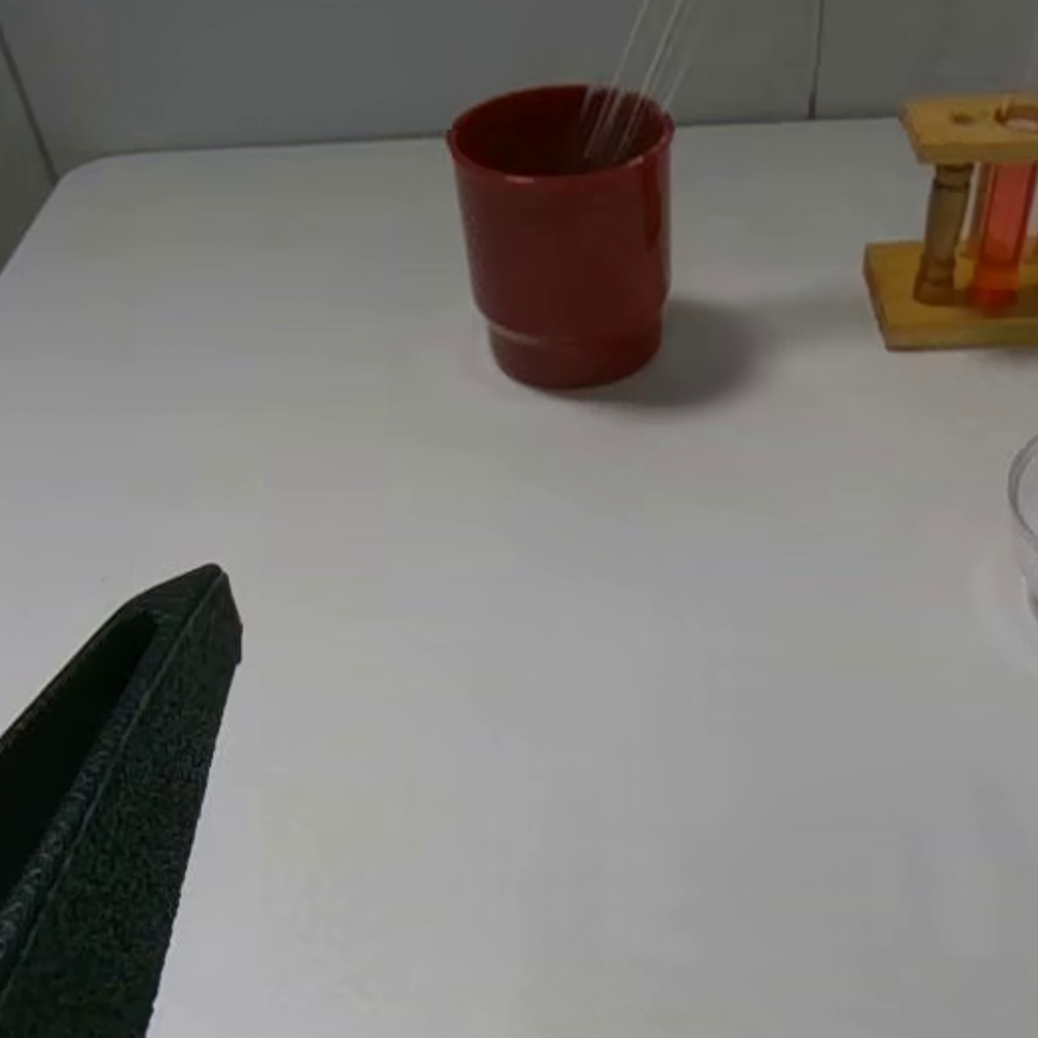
Prompt: how wide the red cup is?
Response: Around 73 millimeters across.

Prompt: What would the red cup measure tip to tip?
Response: 115 millimeters end to end.

Prompt: How far away from the viewer does the red cup sit?
Response: About 444 millimeters.

